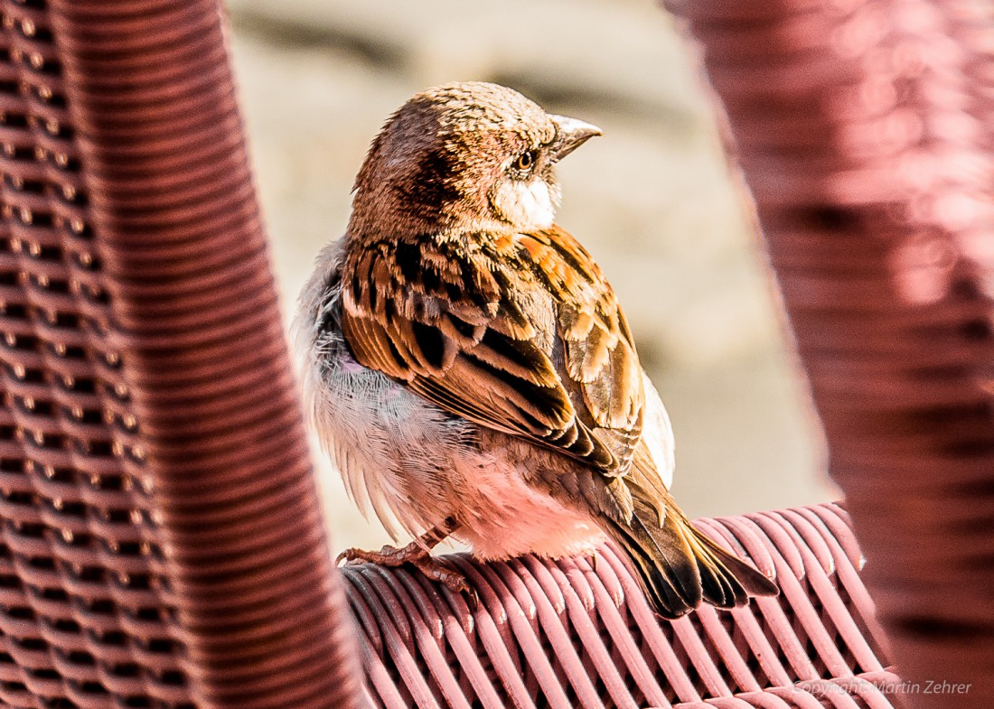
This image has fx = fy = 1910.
Range to the bird? (in cm)
35.3 cm.
Is the bird's width under 3 cm? Return a boolean.
False
